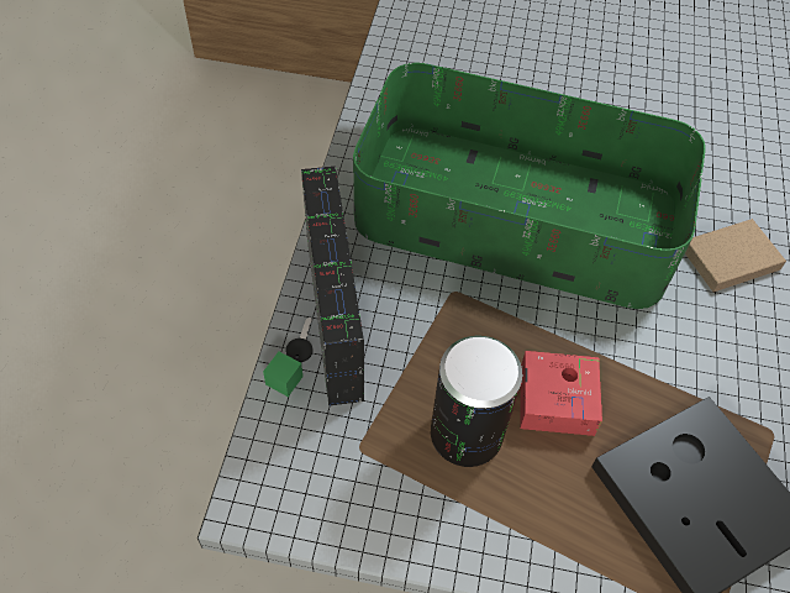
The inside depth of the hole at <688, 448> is 0.3 inches.
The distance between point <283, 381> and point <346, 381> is 2.4 inches.
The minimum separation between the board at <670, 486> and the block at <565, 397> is 0.9 inches.
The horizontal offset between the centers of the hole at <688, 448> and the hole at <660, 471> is 1.4 inches.
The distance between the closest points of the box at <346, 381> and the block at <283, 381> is 0.8 inches.
